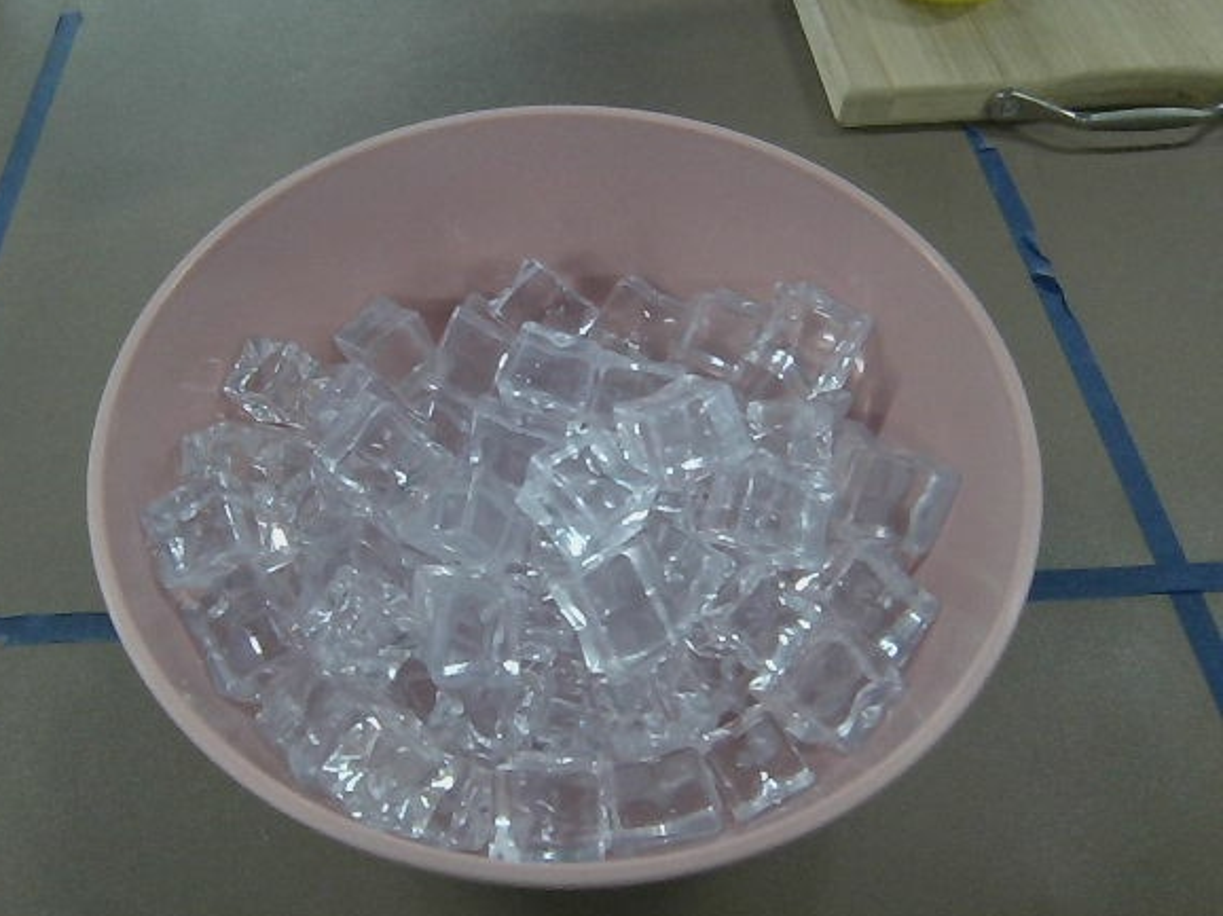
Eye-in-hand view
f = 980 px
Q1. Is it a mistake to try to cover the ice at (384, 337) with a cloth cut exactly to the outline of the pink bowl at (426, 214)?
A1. No.

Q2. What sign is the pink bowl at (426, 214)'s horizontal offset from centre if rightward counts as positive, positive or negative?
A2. Negative.

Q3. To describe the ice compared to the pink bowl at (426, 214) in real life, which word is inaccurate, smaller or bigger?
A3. Bigger.

